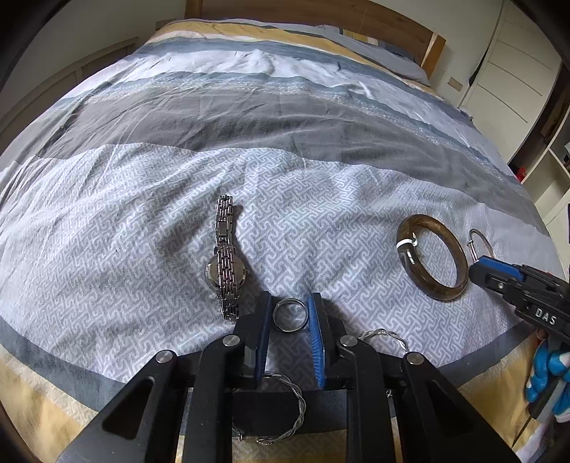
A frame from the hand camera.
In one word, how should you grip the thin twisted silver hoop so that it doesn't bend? Gently
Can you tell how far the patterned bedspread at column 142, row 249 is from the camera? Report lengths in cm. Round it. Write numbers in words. Eleven centimetres.
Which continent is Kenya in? Africa
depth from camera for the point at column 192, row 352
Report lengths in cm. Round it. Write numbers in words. Nine centimetres.
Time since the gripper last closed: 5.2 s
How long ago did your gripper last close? 5.2 seconds ago
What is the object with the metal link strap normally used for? It is worn on the wrist to tell the time.
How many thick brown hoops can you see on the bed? There is one thick brown hoop.
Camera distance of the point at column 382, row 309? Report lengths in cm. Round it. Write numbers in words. Twelve centimetres.
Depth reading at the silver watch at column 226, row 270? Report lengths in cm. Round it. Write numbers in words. Eleven centimetres.
